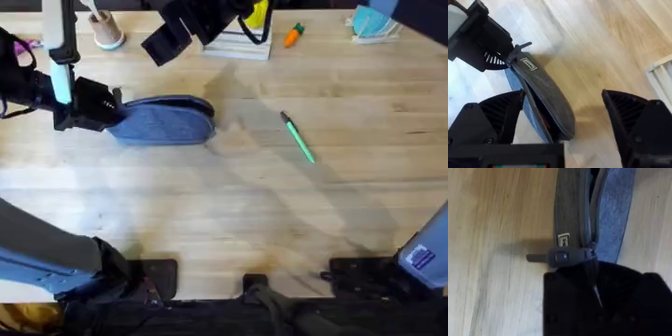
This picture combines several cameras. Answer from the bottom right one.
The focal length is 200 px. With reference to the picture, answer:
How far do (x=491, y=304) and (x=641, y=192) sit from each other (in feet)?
0.83

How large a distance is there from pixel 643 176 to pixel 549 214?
13.2 cm

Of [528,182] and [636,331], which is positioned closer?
[636,331]

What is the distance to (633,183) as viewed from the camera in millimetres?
268

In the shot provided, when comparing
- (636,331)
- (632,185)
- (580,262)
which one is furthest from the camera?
(632,185)

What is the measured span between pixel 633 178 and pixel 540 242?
5.71 inches

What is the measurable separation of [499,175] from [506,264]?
12.8cm

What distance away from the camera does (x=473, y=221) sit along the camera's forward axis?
0.28 meters

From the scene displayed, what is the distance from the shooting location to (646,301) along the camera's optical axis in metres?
0.14

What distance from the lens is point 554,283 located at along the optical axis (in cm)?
15.1

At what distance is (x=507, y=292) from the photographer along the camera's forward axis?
0.27 m

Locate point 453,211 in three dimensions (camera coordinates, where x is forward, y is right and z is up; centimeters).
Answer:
(27.5, -15.5, 5.9)

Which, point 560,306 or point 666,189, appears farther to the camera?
point 666,189

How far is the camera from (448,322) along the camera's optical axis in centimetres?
27.3

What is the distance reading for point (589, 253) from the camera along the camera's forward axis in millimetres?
174

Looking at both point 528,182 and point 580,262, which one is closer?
point 580,262

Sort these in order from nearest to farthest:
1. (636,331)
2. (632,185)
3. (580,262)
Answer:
1. (636,331)
2. (580,262)
3. (632,185)

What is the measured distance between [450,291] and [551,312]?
0.709 ft

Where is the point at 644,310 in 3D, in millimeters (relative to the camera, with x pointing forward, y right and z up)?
(128, 52, -36)

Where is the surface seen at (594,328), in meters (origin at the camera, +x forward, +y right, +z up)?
(0.111, 0.019, -0.042)

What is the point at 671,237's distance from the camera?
0.884 ft

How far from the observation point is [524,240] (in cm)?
27.3

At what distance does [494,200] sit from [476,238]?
0.06m
